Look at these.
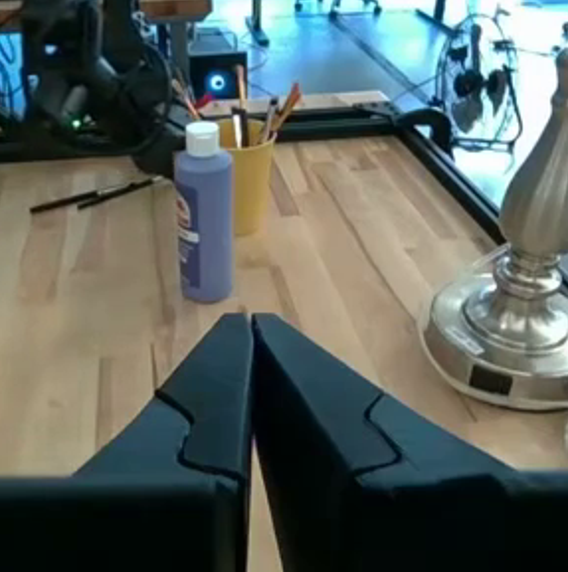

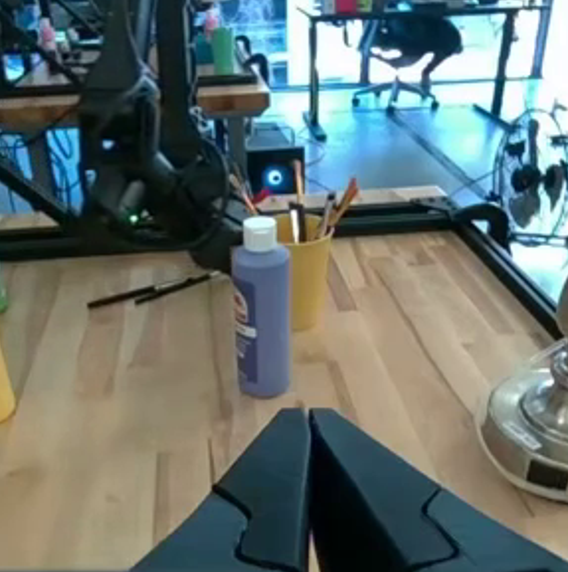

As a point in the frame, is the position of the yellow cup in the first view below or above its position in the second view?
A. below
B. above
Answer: B.
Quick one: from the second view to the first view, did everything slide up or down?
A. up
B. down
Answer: A.
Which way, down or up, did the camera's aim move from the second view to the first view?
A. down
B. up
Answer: A.
